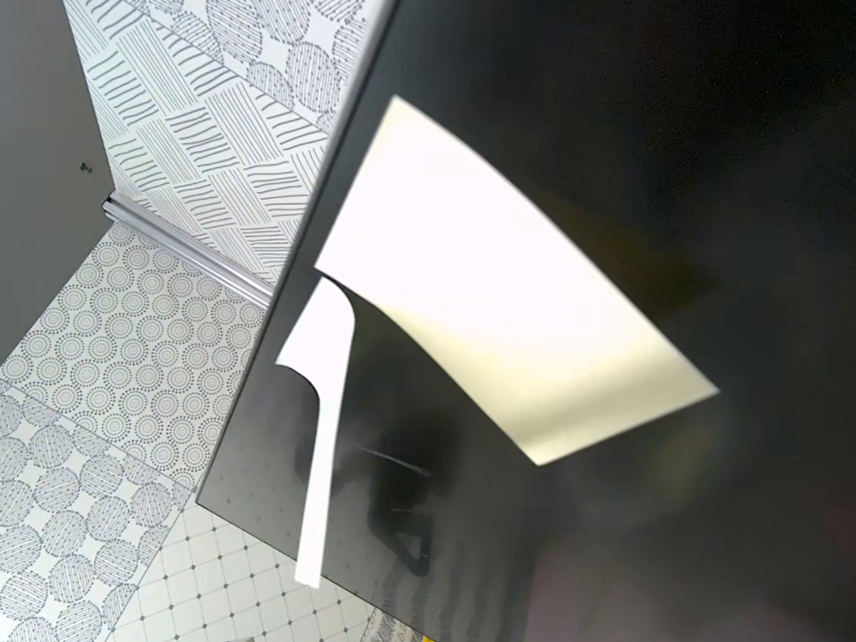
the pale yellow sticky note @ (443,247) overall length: 0.077 meters
